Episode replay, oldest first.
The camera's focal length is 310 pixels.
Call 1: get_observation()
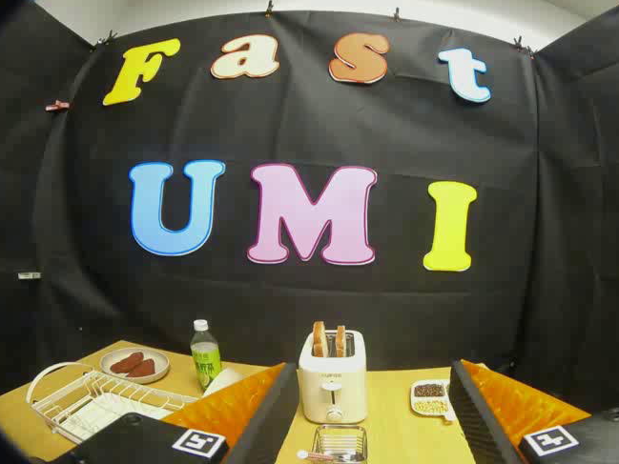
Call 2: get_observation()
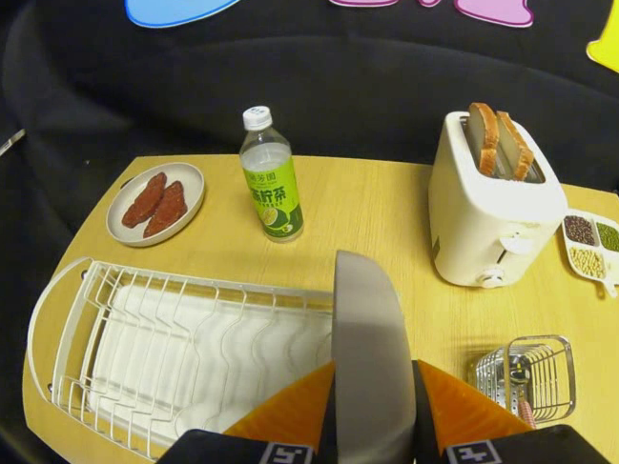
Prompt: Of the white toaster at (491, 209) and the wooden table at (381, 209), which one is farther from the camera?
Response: wooden table

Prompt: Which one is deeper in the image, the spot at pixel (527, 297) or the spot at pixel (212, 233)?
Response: spot at pixel (212, 233)

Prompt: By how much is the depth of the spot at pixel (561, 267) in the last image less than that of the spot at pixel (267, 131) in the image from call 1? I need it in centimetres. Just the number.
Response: 52.3

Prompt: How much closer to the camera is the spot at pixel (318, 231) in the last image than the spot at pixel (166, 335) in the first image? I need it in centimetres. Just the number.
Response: 40.0

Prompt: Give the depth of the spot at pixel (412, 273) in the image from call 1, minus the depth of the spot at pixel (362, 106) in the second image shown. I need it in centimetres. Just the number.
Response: 31.7

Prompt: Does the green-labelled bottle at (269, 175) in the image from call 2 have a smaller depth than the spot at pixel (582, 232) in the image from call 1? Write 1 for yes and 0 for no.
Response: 1

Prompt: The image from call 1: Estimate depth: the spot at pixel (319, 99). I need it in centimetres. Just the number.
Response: 87.5

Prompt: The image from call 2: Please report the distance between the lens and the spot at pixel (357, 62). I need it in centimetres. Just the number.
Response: 44.5

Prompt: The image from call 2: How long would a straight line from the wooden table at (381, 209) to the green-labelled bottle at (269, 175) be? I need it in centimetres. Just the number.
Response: 20.8

